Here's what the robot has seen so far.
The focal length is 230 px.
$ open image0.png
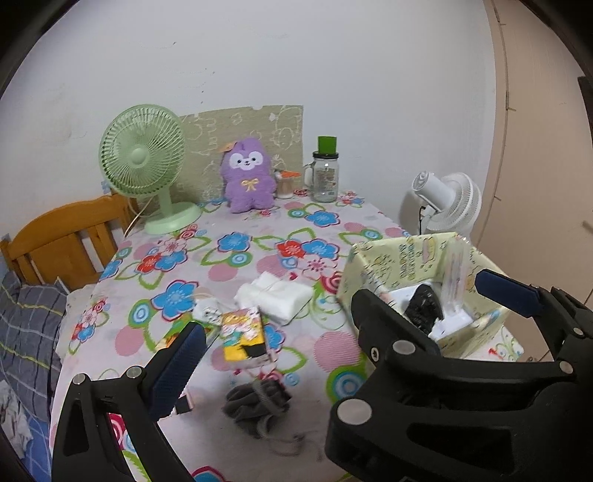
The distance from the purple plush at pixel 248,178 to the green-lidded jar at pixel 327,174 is 0.21 m.
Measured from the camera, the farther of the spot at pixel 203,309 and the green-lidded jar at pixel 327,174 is the green-lidded jar at pixel 327,174.
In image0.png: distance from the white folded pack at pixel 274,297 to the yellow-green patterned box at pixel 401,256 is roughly 0.17 m
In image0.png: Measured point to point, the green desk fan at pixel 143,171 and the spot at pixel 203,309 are 0.34 m apart.
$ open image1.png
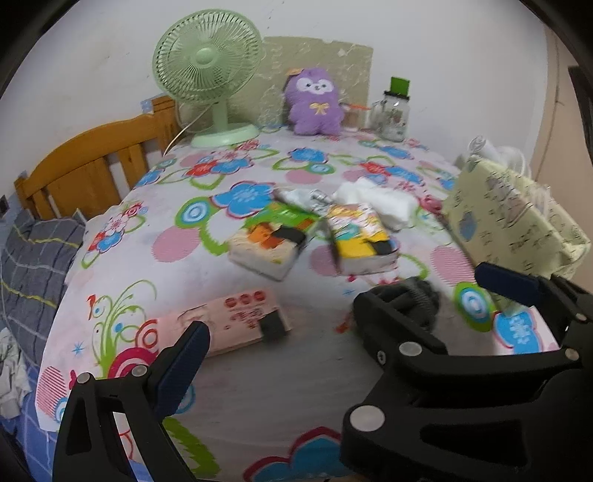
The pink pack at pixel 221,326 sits 0.14 m from the camera.
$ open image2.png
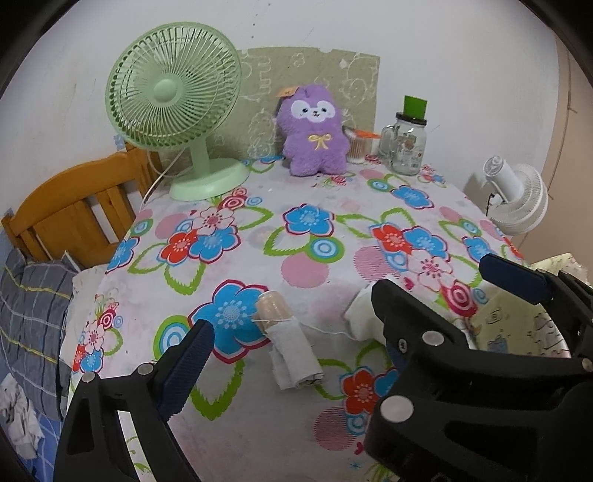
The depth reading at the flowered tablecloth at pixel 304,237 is 0.30 m.
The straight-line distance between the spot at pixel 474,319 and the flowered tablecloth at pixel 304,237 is 0.23 m.
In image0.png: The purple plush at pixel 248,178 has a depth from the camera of 0.55 m.
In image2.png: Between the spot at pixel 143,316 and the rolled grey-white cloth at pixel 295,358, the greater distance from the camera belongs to the spot at pixel 143,316.
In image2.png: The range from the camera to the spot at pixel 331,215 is 0.33 m.
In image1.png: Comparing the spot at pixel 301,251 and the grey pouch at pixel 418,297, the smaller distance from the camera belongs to the grey pouch at pixel 418,297.
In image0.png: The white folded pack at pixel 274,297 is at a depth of 0.29 m.
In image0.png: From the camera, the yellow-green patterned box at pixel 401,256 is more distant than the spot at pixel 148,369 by 0.22 m.
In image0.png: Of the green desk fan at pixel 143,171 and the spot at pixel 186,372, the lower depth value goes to the spot at pixel 186,372.
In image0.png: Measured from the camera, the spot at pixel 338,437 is 0.04 m away.
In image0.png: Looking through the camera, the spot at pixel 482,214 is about 0.97 m away.
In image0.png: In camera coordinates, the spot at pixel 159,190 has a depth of 0.44 m.
